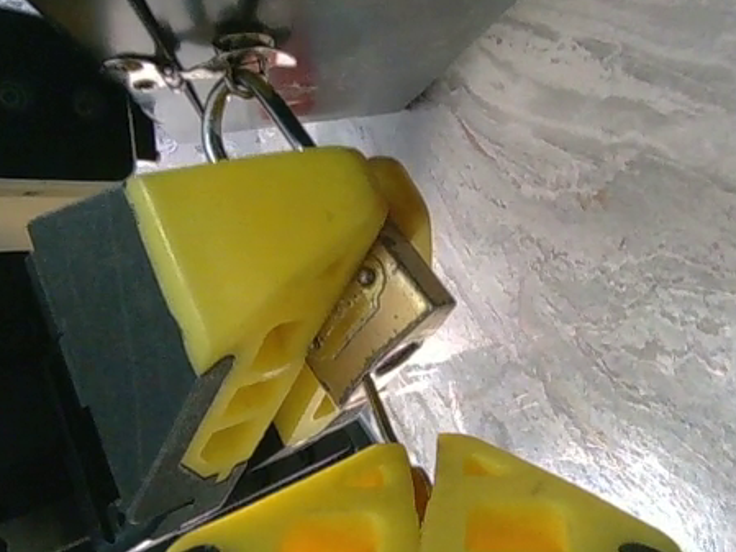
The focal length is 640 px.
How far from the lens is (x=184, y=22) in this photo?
11.4cm

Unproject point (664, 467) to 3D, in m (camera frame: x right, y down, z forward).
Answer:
(0.064, 0.041, 0.137)

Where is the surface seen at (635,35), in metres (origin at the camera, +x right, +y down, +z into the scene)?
(0.052, -0.047, 0.119)

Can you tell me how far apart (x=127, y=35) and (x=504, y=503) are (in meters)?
0.100

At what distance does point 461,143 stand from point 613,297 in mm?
83

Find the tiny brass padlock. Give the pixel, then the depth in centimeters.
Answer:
(379, 305), 10.9 centimeters

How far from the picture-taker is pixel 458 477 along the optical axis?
8.0cm

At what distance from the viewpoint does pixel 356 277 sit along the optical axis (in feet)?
0.363

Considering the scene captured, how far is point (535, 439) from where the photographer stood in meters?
0.193

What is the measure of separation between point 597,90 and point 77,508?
0.450 ft

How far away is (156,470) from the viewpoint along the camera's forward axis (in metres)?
0.108

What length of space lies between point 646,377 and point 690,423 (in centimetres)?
1.4

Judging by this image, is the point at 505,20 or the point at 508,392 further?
the point at 508,392

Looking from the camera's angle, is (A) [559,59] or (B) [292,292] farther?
(A) [559,59]

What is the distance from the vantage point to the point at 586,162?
0.143 m

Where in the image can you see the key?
(379, 408)

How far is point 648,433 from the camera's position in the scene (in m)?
0.139

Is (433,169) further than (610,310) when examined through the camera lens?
Yes

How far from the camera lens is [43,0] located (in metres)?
0.097
